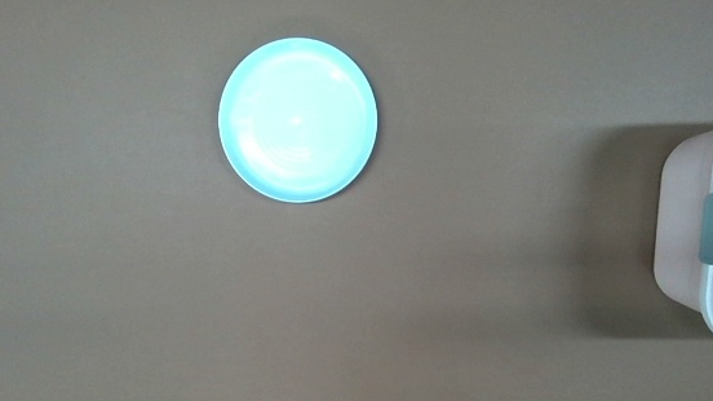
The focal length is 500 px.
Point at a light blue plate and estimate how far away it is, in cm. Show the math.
Location: (299, 109)
Endpoints: (297, 39), (297, 202)
Apparent size = 202 - 39 = 163 px
Actual size: about 18.3 cm
Distance from the camera = focal length * actual size / apparent size = 500 * 18.3 / 163 = 56.1 cm
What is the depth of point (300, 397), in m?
0.651
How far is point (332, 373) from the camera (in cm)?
64.4
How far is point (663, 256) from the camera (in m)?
0.571
